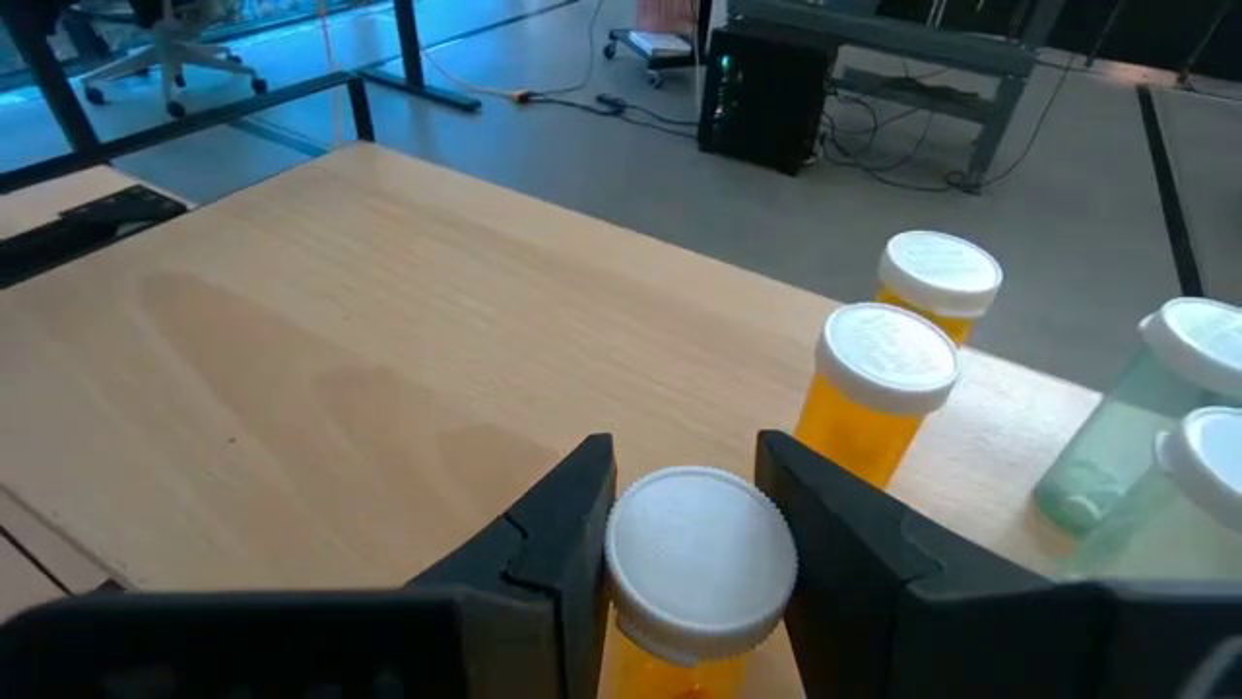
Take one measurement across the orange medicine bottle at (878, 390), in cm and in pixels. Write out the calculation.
Actual size ≈ 2.4 cm
Edges: (815, 353), (924, 417)
Apparent size = √((924 − 815)² + (417 − 353)²) = 126 px
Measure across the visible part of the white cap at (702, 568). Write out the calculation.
Actual size ≈ 2.4 cm
Edges: (684, 467), (719, 656)
Apparent size = √((719 − 684)² + (656 − 467)²) = 192 px
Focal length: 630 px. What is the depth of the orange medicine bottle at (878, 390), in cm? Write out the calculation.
Depth = focal length × actual size ÷ apparent size = 630 × 2.4 ÷ 126 = 12.0 cm
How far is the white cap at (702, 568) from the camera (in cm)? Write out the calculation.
Depth = focal length × actual size ÷ apparent size = 630 × 2.4 ÷ 192 = 7.9 cm
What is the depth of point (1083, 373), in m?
1.723
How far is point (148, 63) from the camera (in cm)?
260.3
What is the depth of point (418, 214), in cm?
26.0
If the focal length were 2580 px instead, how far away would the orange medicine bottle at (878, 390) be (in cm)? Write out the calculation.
Depth = focal length × actual size ÷ apparent size = 2580 × 2.4 ÷ 126 = 49.1 cm
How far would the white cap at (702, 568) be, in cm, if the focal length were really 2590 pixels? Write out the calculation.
Depth = focal length × actual size ÷ apparent size = 2590 × 2.4 ÷ 192 = 32.4 cm
